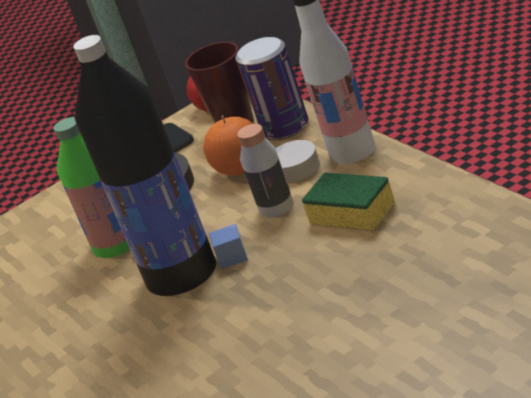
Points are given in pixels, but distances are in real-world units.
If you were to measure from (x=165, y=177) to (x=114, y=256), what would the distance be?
0.702ft

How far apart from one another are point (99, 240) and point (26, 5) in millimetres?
2885

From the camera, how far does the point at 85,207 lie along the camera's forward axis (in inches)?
64.39

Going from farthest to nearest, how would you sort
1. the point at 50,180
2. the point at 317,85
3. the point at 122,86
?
the point at 50,180
the point at 317,85
the point at 122,86

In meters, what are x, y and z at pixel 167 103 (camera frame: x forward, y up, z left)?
(3.357, 0.236, 0.242)

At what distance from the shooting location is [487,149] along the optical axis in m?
2.878

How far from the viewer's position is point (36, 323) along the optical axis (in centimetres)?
159.9

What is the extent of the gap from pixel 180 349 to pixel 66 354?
0.143 meters

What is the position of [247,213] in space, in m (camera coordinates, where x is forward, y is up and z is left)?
(1.665, -0.018, 0.022)

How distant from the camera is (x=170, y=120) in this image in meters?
1.933

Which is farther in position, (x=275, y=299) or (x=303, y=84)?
(x=303, y=84)

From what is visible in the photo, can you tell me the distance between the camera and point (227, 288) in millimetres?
1543

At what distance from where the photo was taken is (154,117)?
4.839 feet

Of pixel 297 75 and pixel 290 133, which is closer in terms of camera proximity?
pixel 290 133

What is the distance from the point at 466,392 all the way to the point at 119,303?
1.543ft

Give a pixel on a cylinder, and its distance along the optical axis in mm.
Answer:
(298, 160), 1687 mm

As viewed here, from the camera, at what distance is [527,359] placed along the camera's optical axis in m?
1.298

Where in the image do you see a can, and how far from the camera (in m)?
[272, 88], 1.748 m

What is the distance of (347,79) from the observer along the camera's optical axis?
1.639 meters
